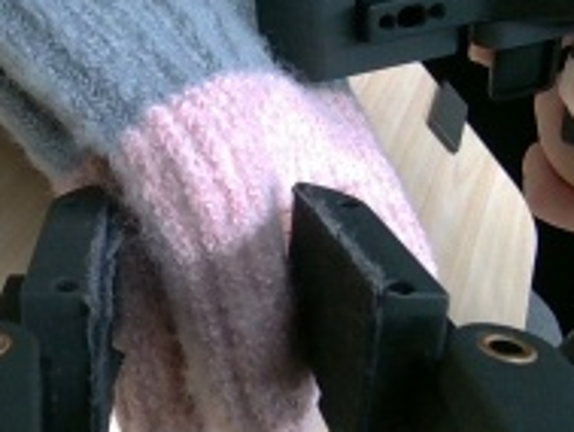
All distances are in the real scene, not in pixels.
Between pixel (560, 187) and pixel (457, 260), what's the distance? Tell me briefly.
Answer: Close to 0.110 m.
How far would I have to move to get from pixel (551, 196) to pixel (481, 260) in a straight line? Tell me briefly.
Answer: Approximately 0.124 m.
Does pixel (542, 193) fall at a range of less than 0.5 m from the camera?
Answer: Yes.
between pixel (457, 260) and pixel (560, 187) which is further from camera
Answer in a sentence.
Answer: Pixel (457, 260) is further away.
